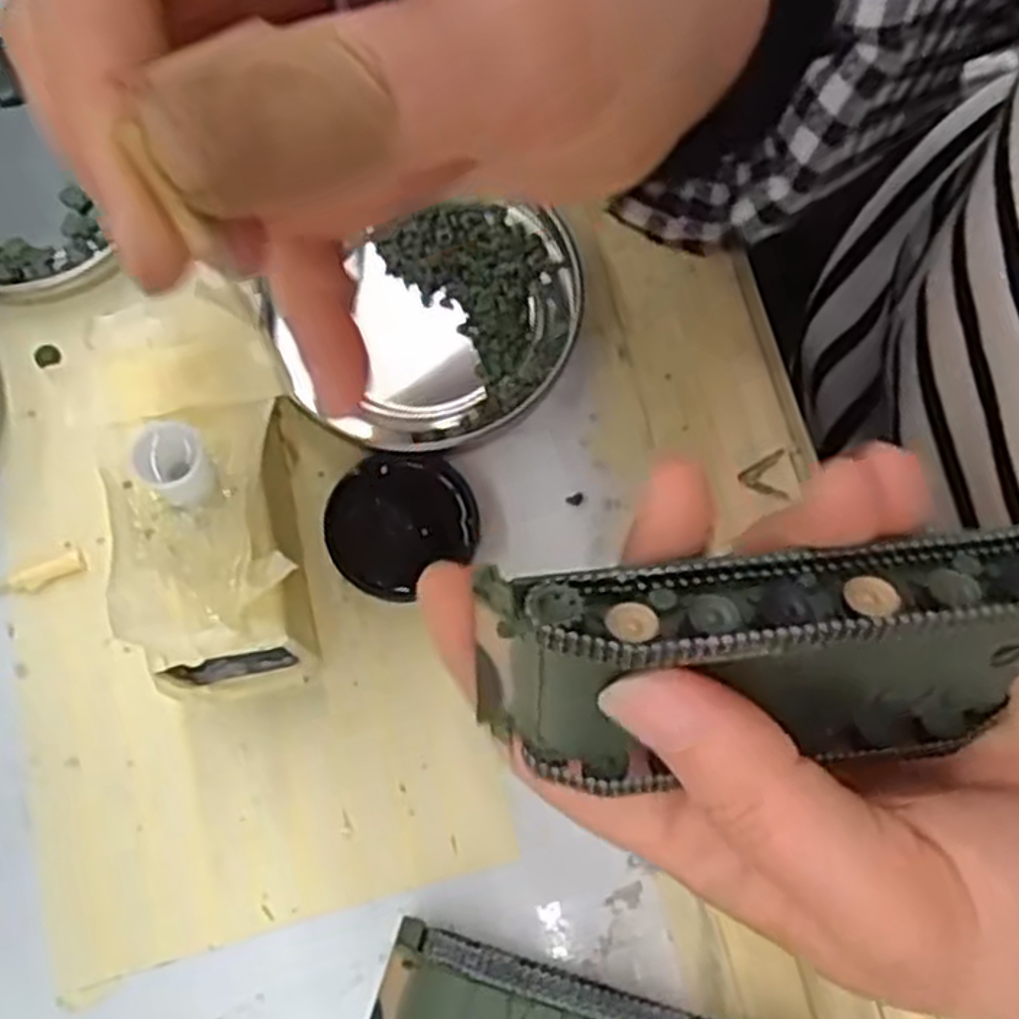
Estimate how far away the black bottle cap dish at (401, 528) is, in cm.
24.4
